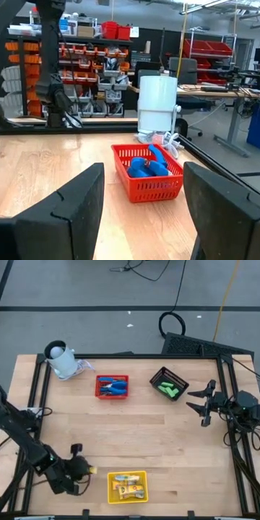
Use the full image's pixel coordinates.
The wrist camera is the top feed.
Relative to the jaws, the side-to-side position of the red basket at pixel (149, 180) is 0.035 metres to the right.
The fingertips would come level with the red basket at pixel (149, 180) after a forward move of 0.246 metres.
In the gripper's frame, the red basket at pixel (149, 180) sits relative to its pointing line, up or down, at 0.162 metres down.
